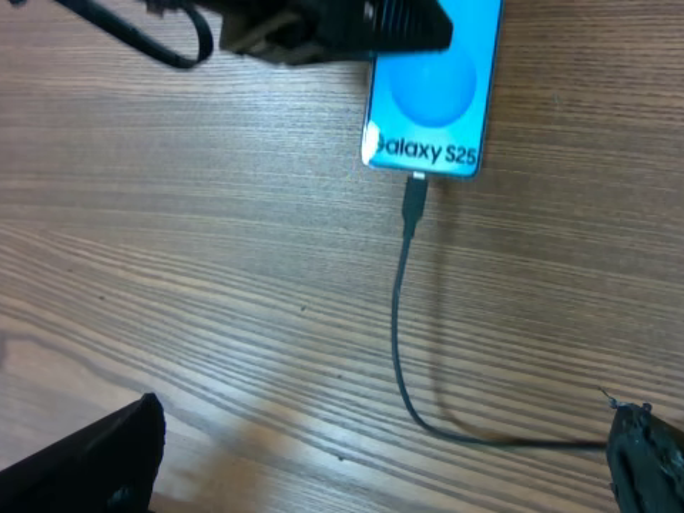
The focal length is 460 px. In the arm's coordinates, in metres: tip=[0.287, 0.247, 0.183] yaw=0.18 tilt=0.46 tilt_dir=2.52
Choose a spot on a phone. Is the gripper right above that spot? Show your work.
Phone: pixel (431, 87)
Spot straight below the gripper: (496, 282)
Offset right in the image ≈ -0.037 m
Offset up in the image ≈ 0.113 m
Image right, in the arm's axes = (cos(yaw), sin(yaw)) = (cos(0.18), sin(0.18)) = (0.984, 0.179)
Image up, in the arm's axes = (-sin(yaw), cos(yaw)) = (-0.179, 0.984)
Move = offset right × image right + offset up × image up = -0.037 × (0.984, 0.179) + 0.113 × (-0.179, 0.984) = (-0.057, 0.105) m
Goal = tip + move = (0.287, 0.247) + (-0.057, 0.105) = (0.230, 0.352) m
Distance to move = √((-0.057)² + 0.105²) = 0.119 m
Lined up (within 0.02 m)? 0.119 ≥ 0.02, so no
